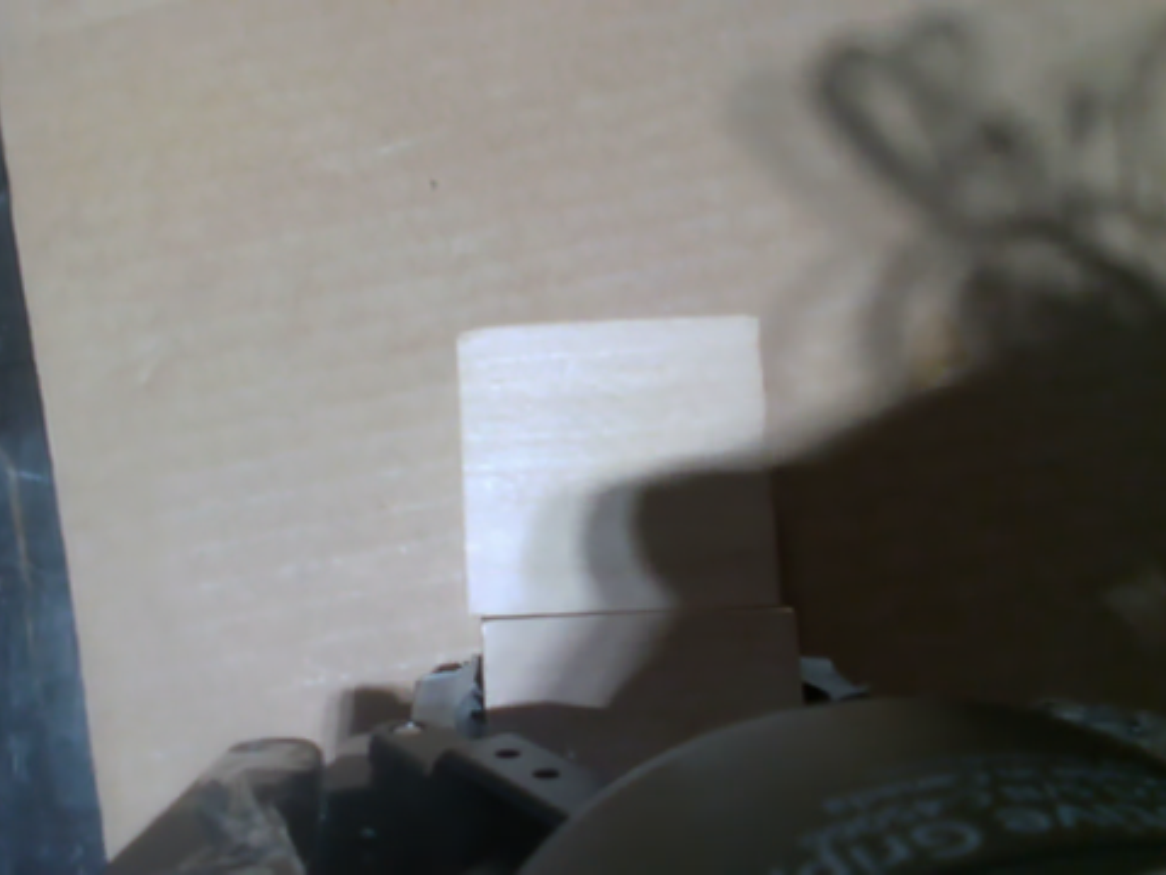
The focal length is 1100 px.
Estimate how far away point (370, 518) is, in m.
0.230
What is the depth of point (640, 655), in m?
0.175
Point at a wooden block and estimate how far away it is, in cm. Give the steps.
Location: (603, 402)
Opposite edges: (611, 321), (623, 608)
Size in the image = sqrt((623 - 611)**2 + (608 - 321)**2) = 287 px
True size ~ 4.7 cm
Depth = focal length * true size / size in the image = 1100 * 4.7 / 287 = 18.0 cm
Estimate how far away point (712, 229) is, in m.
0.234
